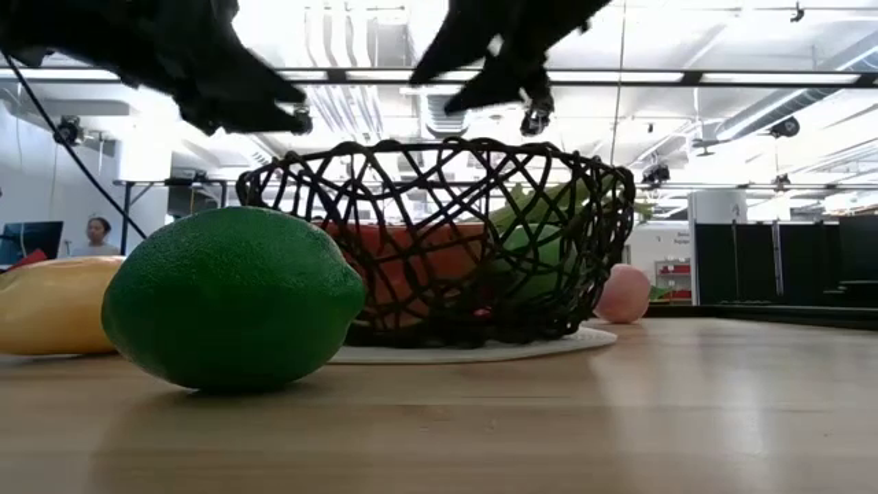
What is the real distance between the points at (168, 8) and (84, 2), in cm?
10.2
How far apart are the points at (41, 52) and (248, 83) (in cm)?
17.8
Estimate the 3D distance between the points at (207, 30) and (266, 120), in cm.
11.8
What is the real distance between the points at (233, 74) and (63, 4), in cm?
12.9
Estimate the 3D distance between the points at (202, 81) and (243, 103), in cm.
11.1
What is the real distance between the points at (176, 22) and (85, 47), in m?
0.11
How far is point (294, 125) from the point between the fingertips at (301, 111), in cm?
3.7
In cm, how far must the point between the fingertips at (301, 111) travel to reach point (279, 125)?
4.2
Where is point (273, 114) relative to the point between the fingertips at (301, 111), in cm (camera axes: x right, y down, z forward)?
-3.6, -0.6, 2.9
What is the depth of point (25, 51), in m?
0.34
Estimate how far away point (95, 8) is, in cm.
33.5
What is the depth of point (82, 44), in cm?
33.9
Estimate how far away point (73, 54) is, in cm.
34.9
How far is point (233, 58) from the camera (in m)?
0.34
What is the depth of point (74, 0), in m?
0.33
